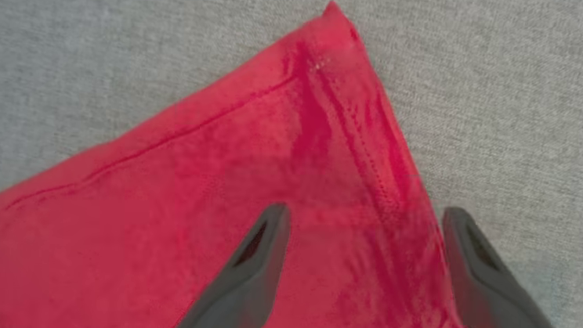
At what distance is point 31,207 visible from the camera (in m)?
0.16

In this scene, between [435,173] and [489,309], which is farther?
[435,173]

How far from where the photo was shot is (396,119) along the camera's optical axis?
0.14m

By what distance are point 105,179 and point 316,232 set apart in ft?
0.26

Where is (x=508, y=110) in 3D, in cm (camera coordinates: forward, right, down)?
(13.2, 8.0, -2.0)

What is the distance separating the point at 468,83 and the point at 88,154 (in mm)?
142

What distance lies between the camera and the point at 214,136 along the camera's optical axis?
14.3cm

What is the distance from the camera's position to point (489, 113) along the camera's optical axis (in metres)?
0.13

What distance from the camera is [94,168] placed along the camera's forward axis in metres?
0.15

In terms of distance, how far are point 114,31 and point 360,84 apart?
89 mm

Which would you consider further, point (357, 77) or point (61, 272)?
point (61, 272)

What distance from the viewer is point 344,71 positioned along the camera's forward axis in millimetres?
134

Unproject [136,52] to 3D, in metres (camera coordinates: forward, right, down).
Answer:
(0.146, -0.054, -0.039)

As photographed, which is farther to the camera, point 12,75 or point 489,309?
point 12,75

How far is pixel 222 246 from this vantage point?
148 millimetres

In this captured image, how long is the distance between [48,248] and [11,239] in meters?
0.01

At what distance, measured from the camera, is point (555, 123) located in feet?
0.43

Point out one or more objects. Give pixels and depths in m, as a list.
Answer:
- garment [326, 94]: 0.133 m
